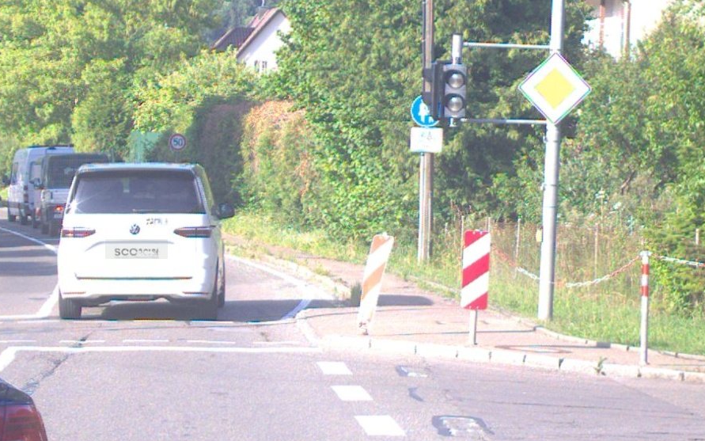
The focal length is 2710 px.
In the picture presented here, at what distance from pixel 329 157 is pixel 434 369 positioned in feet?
143

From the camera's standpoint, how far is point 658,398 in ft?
73.5

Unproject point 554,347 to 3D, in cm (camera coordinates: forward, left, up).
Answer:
(2636, -195, -122)

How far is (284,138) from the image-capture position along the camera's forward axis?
238 ft

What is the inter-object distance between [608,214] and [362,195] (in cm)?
1572

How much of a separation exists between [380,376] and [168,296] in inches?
376

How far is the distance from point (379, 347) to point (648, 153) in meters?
20.3

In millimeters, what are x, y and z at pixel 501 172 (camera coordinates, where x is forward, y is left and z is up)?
(52710, -2888, 928)

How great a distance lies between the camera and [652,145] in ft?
155

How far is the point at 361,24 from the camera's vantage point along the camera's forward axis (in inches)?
2136

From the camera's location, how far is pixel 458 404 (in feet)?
66.1

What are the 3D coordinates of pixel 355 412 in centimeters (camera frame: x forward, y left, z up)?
(1930, -2, -136)

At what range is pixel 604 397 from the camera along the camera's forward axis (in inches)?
870

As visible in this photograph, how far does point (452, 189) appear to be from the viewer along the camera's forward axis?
5094 cm

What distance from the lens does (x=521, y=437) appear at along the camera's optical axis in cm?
1765

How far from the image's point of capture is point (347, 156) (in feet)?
194
